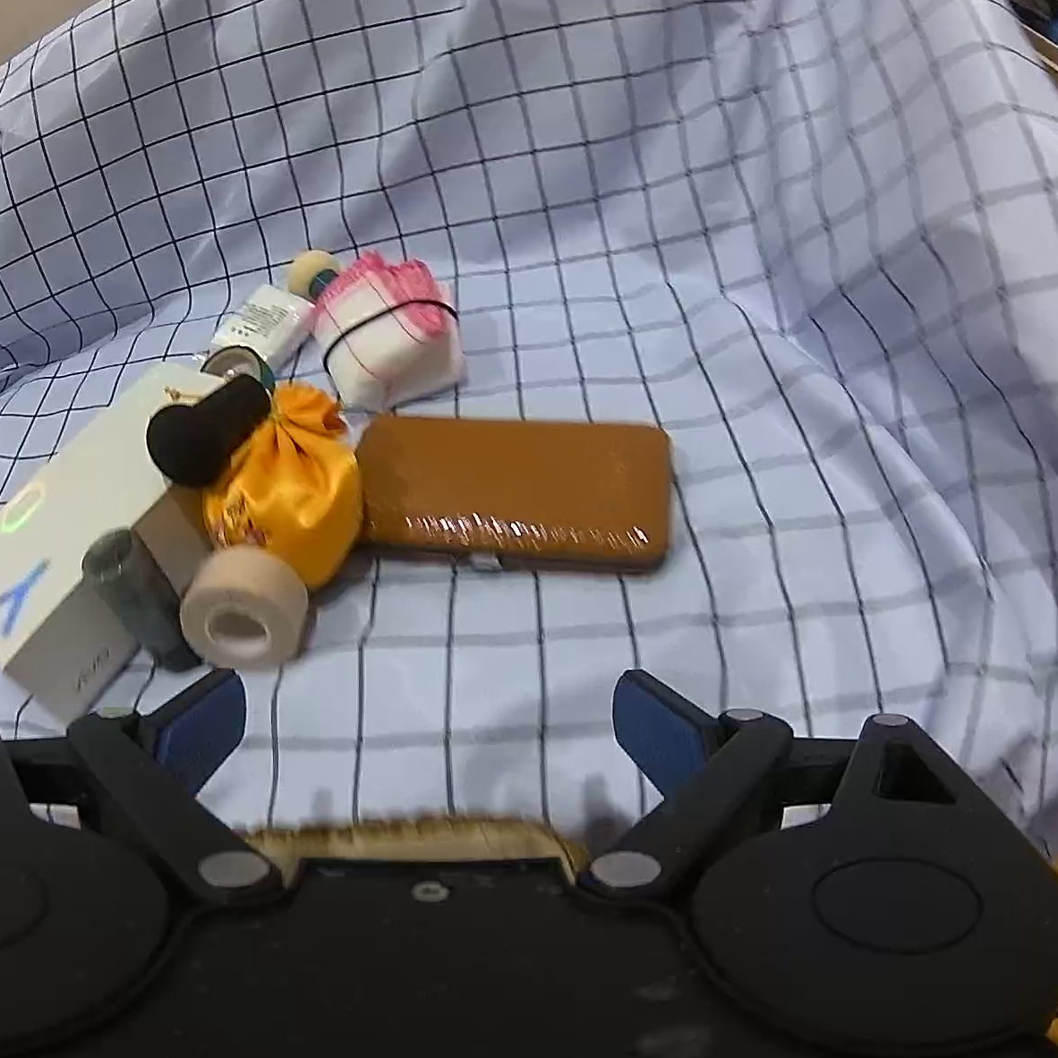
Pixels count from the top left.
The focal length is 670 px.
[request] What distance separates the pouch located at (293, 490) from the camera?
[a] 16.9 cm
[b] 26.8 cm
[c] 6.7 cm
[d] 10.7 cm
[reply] b
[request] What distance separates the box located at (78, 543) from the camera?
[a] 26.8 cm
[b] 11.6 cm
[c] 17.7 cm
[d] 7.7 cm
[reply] a
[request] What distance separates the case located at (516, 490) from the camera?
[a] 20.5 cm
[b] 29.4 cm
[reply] b
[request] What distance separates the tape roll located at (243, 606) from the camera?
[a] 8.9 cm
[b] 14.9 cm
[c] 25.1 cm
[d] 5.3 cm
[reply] c
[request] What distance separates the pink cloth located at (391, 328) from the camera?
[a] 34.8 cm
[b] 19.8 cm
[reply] a
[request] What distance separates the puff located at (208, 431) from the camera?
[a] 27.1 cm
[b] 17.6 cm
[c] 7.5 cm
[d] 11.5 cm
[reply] a
